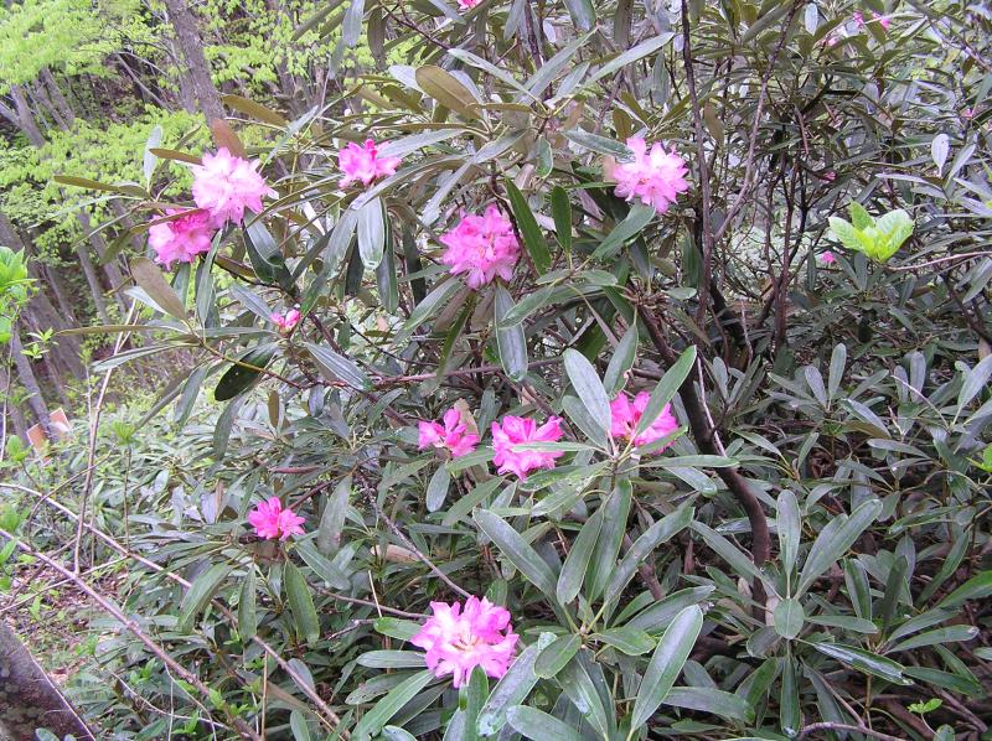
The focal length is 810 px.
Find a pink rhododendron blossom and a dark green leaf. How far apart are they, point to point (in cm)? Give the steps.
Pink rhododendron blossom: pixel (466, 640), depth ≈ 92.7 cm
Dark green leaf: pixel (528, 228), depth ≈ 101.7 cm
Gap across the image ≈ 49.2 cm
Depth gap = 101.7 − 92.7 = 9.0 cm
Total distance = √(gap across the image² + depth gap²) = √(49.2² + 9.0²) = 50.0 cm
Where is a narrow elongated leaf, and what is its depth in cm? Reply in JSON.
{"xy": [666, 663], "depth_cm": 80.1}
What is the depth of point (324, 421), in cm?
147.1
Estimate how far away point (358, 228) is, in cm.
104.1
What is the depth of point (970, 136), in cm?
148.2
